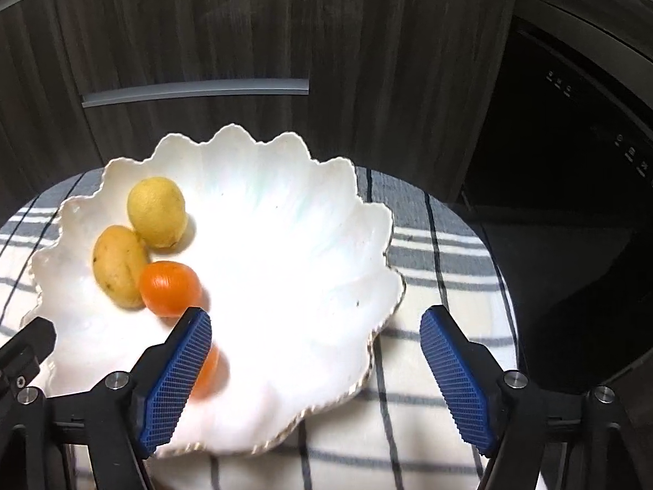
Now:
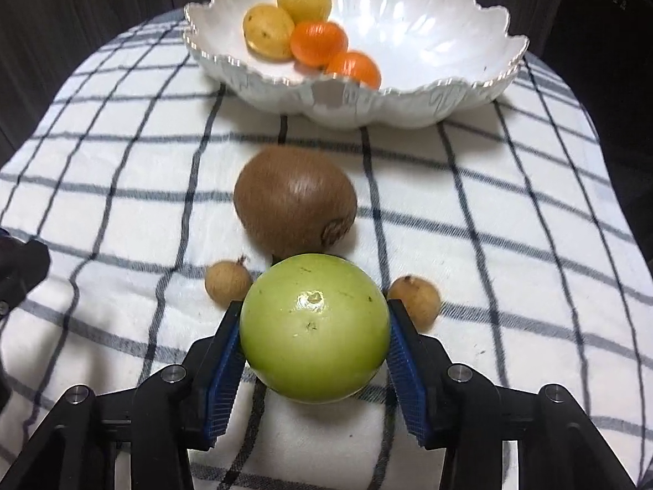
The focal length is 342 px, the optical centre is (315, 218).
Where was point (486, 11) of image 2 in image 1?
[366, 206]
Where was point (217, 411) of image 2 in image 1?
on the gripper
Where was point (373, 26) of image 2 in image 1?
[240, 225]
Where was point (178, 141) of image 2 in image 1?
hidden
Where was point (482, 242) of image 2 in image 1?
out of view
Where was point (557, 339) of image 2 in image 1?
out of view
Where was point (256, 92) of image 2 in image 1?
hidden
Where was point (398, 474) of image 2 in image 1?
out of view
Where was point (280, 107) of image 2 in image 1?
hidden
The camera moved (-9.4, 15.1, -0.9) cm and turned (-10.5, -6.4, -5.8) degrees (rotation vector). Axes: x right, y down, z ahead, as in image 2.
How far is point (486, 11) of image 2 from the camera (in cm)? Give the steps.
In image 1: (366, 206)
Lens distortion: too large to triangulate
Depth by eye ≈ 25.4 cm
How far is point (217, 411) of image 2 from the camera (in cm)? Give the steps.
In image 1: it moves with the camera, so can't triangulate
Depth by eye ≈ 7.0 cm
